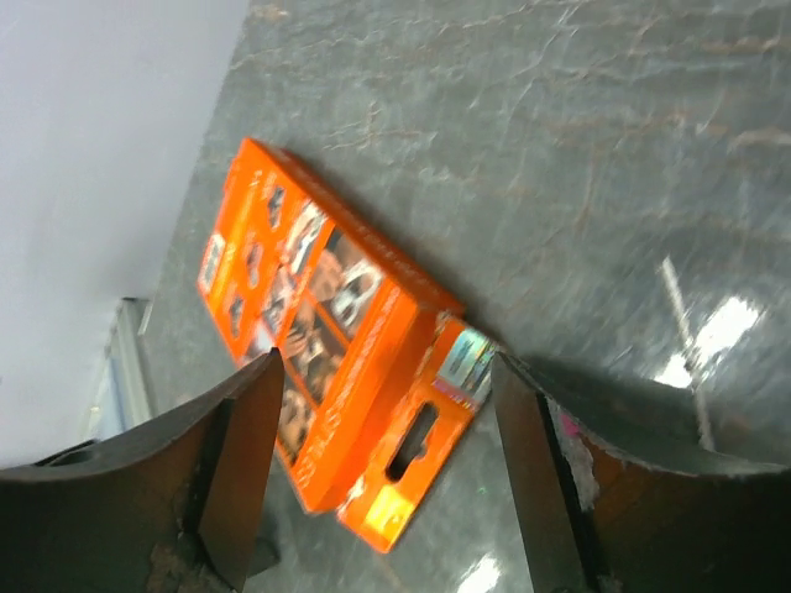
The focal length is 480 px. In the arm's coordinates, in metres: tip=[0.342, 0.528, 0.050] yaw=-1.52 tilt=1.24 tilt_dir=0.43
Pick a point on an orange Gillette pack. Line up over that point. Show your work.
Orange Gillette pack: pixel (388, 371)
Spot straight below the gripper: (434, 367)
Offset right in the picture ~ -0.010 m
Offset up in the picture ~ -0.001 m
Picture right, in the arm's axes = (cos(yaw), sin(yaw)) = (cos(-1.52), sin(-1.52)) = (0.051, -0.999)
Picture up, in the arm's axes = (-sin(yaw), cos(yaw)) = (0.999, 0.051)
Move = offset right * picture right + offset up * picture up = -0.010 * (0.051, -0.999) + (-0.001) * (0.999, 0.051) = (-0.002, 0.010) m
New position = tip + move = (0.342, 0.528) + (-0.002, 0.010) = (0.340, 0.538) m
Length of the move = sqrt((-0.002)**2 + 0.010**2) = 0.010 m
Already lined up (within 0.02 m)? 0.010 < 0.02, so yes
